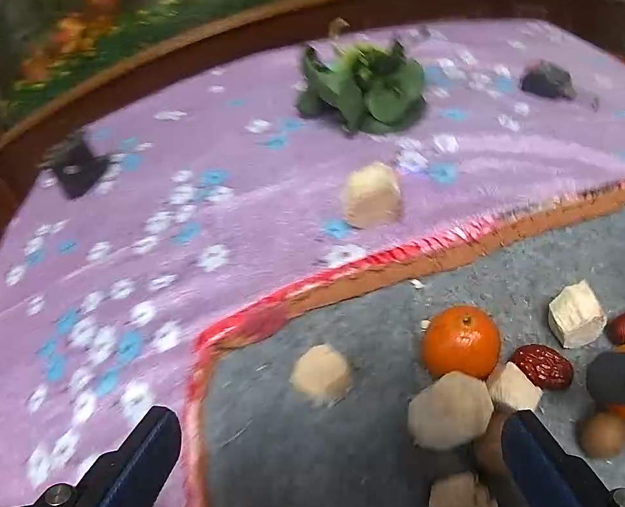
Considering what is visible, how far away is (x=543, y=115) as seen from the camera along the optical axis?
318mm

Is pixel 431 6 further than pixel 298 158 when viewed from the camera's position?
Yes

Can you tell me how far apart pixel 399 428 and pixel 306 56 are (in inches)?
11.28

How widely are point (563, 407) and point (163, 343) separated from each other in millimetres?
221

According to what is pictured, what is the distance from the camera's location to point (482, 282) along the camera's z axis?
0.197 m

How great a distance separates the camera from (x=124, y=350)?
22.9 cm

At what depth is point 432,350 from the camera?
6.16 inches

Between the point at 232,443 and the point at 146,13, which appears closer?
the point at 232,443

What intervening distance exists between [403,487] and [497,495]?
40 mm

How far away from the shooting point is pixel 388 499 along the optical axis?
13.6 centimetres

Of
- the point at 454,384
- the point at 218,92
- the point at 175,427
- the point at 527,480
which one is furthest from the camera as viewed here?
the point at 218,92

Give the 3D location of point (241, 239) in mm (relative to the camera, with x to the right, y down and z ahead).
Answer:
(-49, -10, 274)

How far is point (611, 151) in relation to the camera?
26.6 centimetres

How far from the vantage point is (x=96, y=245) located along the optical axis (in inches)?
12.60

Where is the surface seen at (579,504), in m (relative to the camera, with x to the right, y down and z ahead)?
(0.054, 0.049, 0.055)

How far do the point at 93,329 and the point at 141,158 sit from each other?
0.773ft

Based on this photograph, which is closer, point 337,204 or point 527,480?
point 527,480

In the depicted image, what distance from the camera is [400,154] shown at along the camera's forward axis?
304 millimetres

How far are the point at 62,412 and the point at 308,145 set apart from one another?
0.286 m

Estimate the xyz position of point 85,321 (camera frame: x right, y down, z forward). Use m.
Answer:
(-0.169, 0.045, 0.257)

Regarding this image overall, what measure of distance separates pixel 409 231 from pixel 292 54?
0.416 m

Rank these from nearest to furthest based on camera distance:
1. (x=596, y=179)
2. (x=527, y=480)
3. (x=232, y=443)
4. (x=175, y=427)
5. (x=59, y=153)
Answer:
(x=527, y=480), (x=175, y=427), (x=232, y=443), (x=596, y=179), (x=59, y=153)

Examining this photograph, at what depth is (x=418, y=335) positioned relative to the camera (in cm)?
18.5
